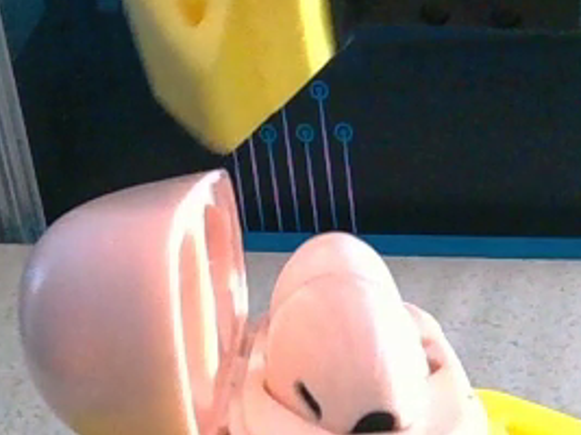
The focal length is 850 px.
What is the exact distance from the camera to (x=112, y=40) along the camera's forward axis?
0.800m

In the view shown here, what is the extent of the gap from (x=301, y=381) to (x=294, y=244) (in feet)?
2.356

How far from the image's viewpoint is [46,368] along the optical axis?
67 millimetres

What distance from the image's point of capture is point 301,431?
6.3cm

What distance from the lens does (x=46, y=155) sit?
87.9cm

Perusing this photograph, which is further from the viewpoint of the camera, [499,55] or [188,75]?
[499,55]

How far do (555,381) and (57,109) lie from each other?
560 mm

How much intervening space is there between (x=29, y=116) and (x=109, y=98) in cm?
9.9

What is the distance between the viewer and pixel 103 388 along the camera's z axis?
0.213 feet

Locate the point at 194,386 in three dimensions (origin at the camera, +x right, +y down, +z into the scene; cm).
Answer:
(-0.7, 1.2, 6.6)

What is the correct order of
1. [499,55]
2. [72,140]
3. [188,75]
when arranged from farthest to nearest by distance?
[72,140]
[499,55]
[188,75]

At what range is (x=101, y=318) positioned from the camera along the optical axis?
64 millimetres

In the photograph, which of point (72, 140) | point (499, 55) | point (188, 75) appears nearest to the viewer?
point (188, 75)

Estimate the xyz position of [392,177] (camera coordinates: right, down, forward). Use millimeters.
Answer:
(91, -36, 748)

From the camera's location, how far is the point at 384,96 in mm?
722

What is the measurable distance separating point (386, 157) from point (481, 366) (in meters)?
0.258

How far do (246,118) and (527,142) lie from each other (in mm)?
597

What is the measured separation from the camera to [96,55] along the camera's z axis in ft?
2.667

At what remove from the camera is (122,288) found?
6.4cm

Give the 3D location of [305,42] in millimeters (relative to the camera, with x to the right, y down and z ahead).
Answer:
(3, -33, 155)

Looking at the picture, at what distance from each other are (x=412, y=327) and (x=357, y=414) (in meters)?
0.011

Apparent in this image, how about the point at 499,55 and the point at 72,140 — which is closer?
the point at 499,55
